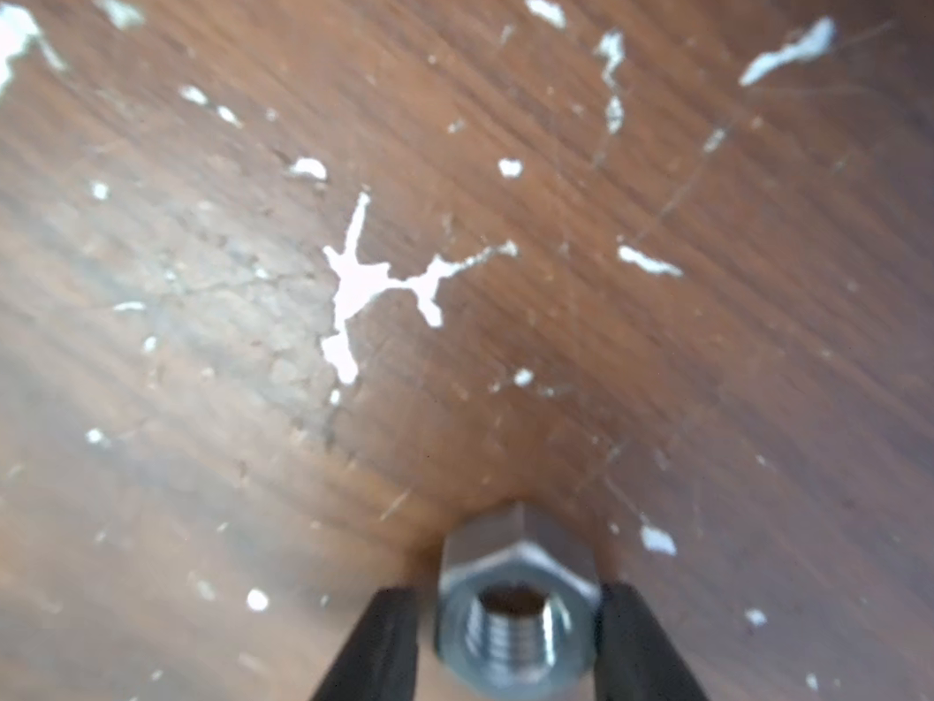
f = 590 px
Question: How far away does the shiny silver hexagonal nut at (519, 575) sit from the point where this was shot? Tell me briefly.
Answer: 89 millimetres or so.

